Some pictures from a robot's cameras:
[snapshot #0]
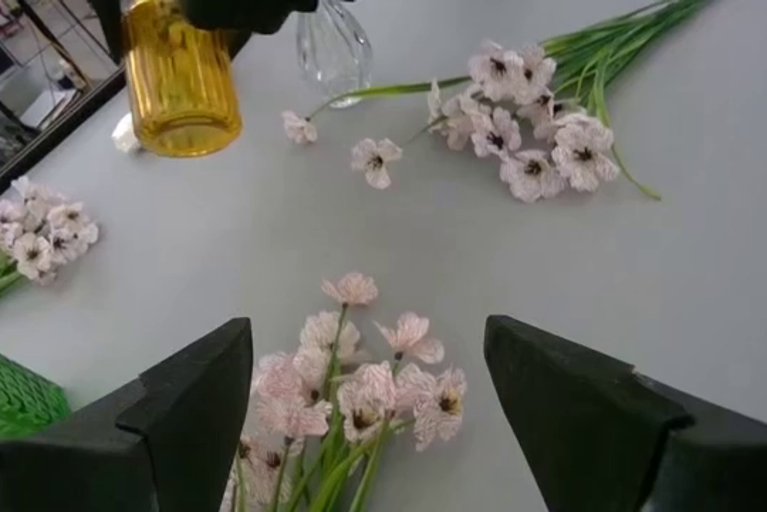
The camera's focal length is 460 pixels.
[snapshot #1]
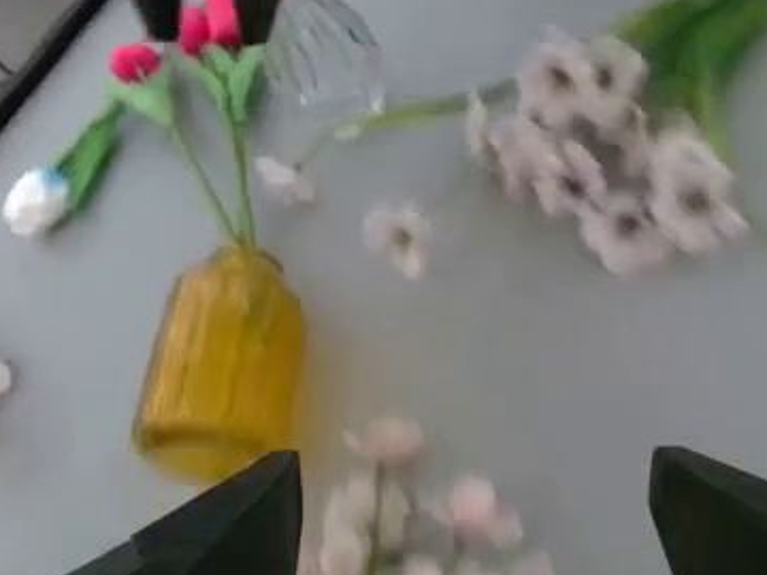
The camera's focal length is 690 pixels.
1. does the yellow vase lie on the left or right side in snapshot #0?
Left.
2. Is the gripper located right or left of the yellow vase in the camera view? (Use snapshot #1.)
Right.
